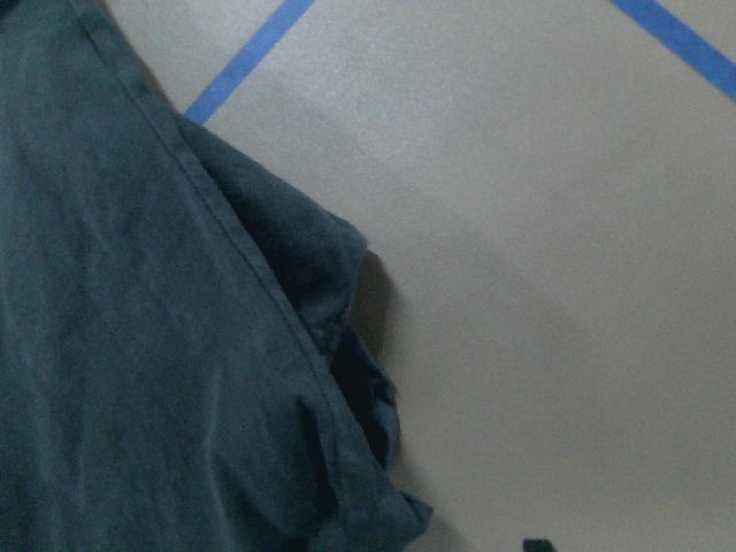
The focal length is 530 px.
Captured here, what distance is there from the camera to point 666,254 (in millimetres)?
180

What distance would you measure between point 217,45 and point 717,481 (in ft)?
0.80

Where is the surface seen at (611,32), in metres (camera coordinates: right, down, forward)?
(0.086, -0.086, 0.189)

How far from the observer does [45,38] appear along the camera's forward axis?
8.24 inches

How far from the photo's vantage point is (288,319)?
182 millimetres

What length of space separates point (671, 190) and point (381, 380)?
120 millimetres

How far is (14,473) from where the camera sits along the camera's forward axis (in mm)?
213

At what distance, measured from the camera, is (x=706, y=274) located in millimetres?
177

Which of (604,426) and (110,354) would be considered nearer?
(604,426)

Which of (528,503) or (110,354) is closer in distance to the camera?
(528,503)

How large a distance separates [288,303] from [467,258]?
0.217 ft

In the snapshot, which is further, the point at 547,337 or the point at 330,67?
the point at 330,67

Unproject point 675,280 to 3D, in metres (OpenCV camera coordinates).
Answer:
(0.103, 0.002, 0.179)

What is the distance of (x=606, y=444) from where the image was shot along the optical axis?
179 mm

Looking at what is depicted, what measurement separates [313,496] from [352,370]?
0.145ft

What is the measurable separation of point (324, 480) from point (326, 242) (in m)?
0.08

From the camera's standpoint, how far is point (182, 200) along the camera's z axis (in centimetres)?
19.2

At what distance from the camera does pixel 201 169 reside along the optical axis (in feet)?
0.62

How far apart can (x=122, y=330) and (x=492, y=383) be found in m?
0.14

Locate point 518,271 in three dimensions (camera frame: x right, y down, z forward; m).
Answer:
(0.053, -0.001, 0.189)

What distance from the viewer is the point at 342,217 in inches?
8.00
